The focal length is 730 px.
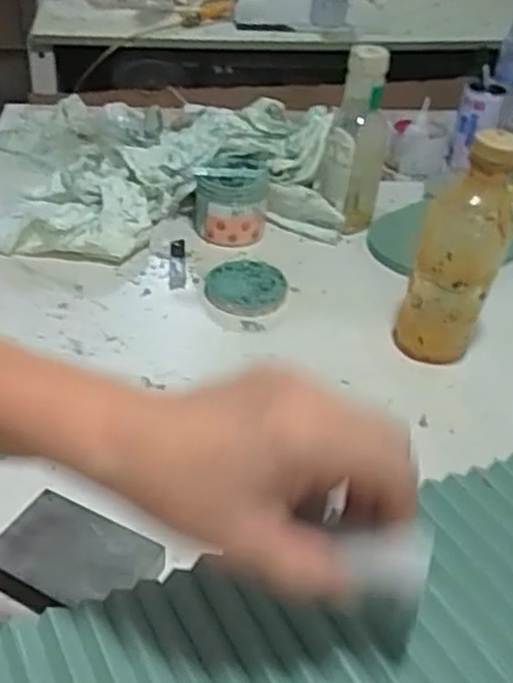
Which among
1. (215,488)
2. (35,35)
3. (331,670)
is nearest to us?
(215,488)

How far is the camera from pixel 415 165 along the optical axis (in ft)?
3.547

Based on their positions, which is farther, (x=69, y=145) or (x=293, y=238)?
(x=69, y=145)

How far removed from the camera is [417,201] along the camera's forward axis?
0.938 metres

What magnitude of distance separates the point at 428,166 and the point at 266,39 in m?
0.639

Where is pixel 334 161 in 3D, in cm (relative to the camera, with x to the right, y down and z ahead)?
(8.7, -20.3, 83.2)

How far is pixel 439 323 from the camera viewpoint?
0.665 m

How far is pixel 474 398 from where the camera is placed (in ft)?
2.216

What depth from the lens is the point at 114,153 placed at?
2.920 feet

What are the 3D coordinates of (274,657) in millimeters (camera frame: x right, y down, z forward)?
(8, 140, 319)

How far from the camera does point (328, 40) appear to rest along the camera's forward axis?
62.63 inches

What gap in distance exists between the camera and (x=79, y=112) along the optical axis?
106.5 cm

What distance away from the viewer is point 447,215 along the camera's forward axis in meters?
0.636

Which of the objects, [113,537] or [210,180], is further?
[210,180]

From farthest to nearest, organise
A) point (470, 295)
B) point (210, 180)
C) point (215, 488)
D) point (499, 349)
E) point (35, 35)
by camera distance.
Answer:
point (35, 35) → point (210, 180) → point (499, 349) → point (470, 295) → point (215, 488)

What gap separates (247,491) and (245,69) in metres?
1.467

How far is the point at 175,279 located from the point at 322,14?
3.330ft

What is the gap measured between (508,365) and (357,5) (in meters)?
1.297

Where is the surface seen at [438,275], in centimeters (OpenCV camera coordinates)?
(15.6, -5.6, 63.6)

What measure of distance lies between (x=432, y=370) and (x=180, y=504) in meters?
0.460

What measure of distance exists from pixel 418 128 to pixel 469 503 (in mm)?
780

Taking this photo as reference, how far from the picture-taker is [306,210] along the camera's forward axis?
85.6cm

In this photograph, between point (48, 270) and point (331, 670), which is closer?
point (331, 670)
